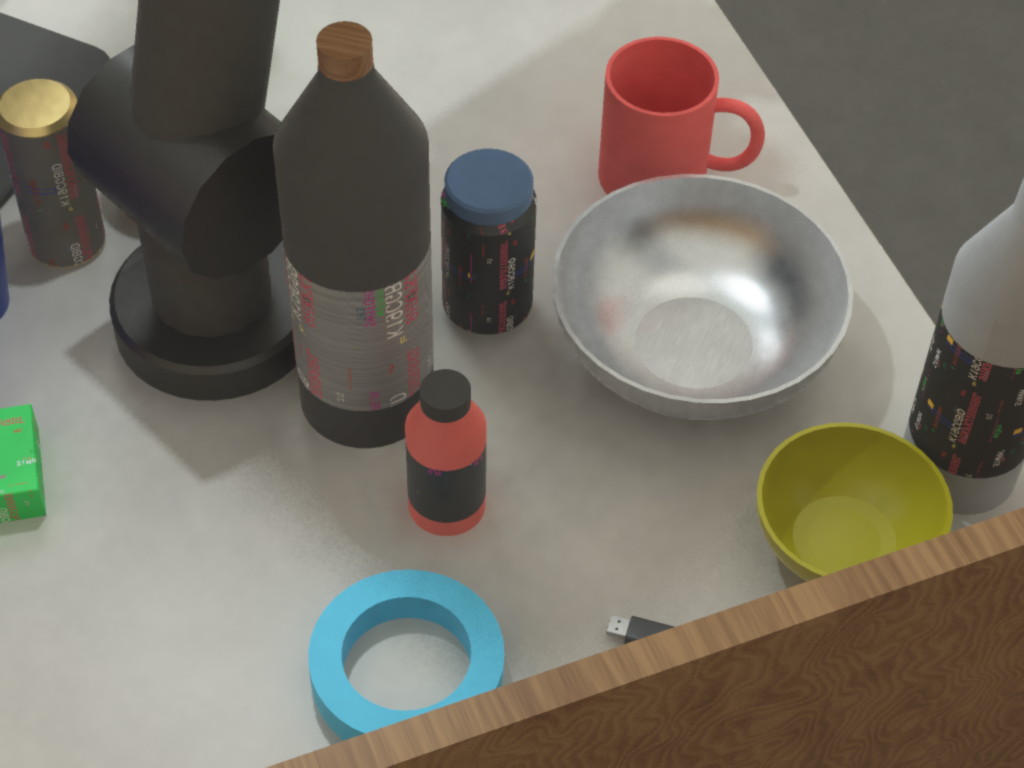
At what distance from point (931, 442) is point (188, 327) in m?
0.476

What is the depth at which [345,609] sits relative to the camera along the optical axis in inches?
46.79

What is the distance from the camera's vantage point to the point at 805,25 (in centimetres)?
280.0

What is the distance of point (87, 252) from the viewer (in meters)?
1.372

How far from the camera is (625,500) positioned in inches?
49.96

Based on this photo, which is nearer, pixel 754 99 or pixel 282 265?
pixel 282 265

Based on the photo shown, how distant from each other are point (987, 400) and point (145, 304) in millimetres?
541

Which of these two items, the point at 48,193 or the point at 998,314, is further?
the point at 48,193

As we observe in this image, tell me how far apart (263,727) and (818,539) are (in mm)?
360

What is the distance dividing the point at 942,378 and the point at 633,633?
23.8 centimetres

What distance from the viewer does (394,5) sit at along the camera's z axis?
1549 millimetres

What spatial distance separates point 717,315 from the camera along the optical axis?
4.457 feet

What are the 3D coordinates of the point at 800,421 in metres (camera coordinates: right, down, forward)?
(0.188, 0.024, 1.310)

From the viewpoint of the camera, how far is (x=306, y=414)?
1299 mm

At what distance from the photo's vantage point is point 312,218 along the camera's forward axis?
1125mm

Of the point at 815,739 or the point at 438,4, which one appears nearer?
the point at 815,739

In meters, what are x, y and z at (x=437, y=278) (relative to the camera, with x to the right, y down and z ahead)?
(-0.051, -0.073, 1.380)
